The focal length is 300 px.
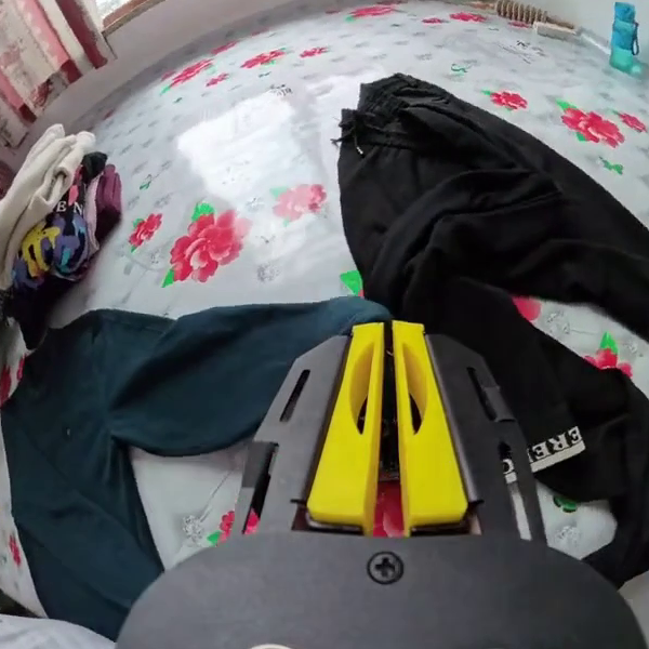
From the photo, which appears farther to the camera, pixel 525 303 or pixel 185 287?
pixel 185 287

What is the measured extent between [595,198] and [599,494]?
418mm

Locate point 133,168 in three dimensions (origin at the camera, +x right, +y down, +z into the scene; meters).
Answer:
(-0.529, -0.413, 0.685)

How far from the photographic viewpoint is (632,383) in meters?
0.213

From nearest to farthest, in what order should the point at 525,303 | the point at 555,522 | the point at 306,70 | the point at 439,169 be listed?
1. the point at 555,522
2. the point at 525,303
3. the point at 439,169
4. the point at 306,70

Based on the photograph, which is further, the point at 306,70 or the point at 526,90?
the point at 306,70

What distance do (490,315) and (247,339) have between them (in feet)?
0.900

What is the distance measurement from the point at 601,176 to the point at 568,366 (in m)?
0.384

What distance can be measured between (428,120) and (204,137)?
0.531 m

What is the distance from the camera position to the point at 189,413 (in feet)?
1.182

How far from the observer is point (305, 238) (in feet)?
1.391

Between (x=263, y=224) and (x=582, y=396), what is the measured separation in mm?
481

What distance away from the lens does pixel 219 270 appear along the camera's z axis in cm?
44.4

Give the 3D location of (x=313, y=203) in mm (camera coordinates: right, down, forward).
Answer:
(-21, -184, 447)

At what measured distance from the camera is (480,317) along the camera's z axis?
266mm

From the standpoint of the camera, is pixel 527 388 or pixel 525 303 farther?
pixel 525 303

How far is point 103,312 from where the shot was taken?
46.7cm

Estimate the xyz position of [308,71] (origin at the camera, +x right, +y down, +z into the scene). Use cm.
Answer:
(-7.0, -67.4, 66.0)

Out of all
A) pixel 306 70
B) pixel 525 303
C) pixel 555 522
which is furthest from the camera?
pixel 306 70

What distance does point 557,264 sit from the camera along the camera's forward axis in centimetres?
29.3

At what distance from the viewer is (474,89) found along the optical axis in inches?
19.35

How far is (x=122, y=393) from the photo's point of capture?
0.388m

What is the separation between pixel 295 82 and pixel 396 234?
63.5 centimetres
